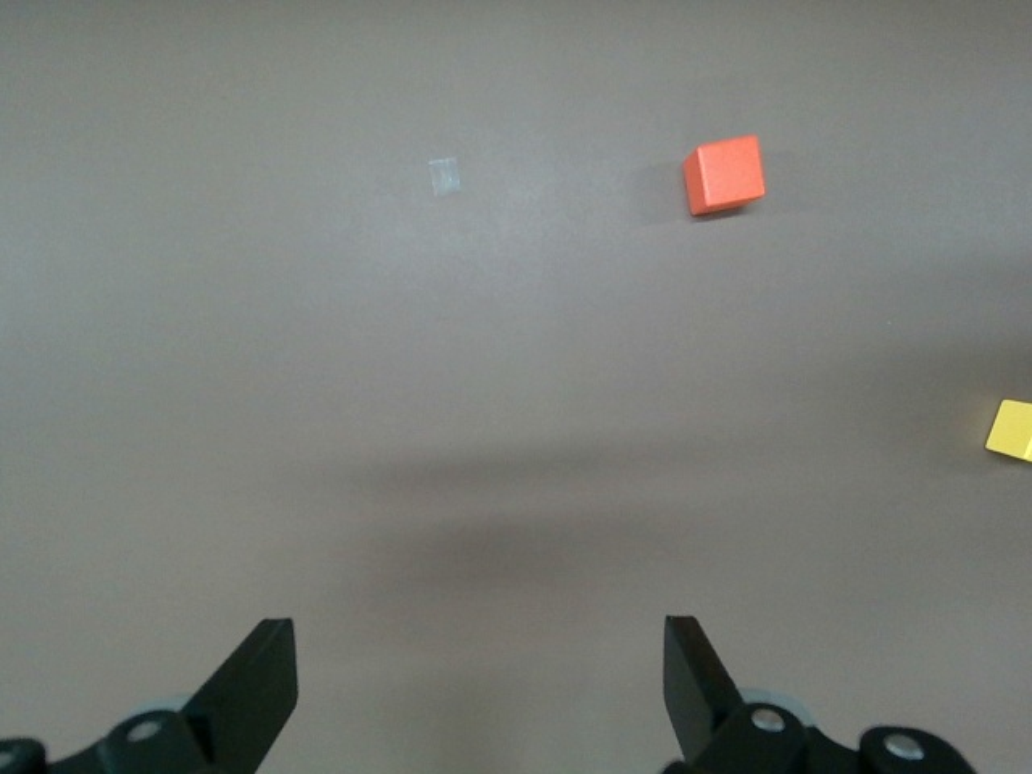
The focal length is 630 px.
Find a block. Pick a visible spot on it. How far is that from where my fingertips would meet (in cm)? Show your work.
Where the fingertips would meet: pixel (481, 630), depth ≈ 16.4 cm
Block: pixel (726, 168), depth ≈ 50.3 cm
Ahead = object depth - fingertip depth = 50.3 - 16.4 = 33.9 cm
Right of the fingertips ≈ 17.6 cm
Down from the fingertips ≈ -24.5 cm
Straight-line distance = sqrt(ahead^2 + right^2 + down^2) = sqrt(33.9^2 + 17.6^2 + (-24.5)^2) = 45.4 cm
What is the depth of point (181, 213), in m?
0.548
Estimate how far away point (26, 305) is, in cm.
55.8
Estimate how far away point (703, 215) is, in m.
0.549
